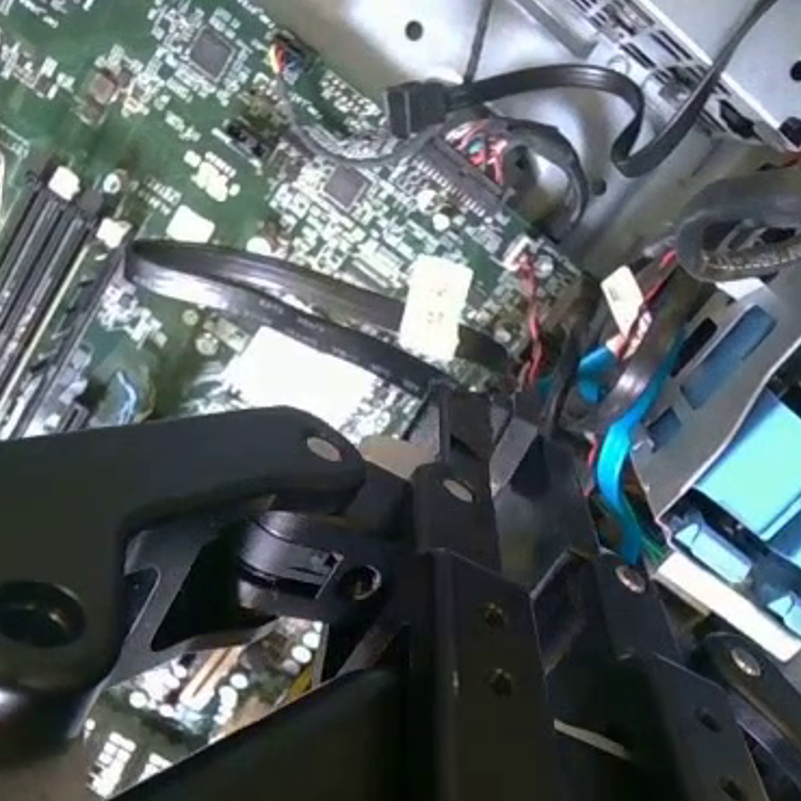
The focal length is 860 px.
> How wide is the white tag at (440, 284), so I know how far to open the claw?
1.2 centimeters
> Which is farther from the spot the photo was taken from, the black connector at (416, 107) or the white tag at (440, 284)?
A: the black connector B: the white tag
A
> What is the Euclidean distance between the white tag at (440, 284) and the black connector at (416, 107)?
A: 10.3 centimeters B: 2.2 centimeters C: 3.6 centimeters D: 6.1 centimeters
A
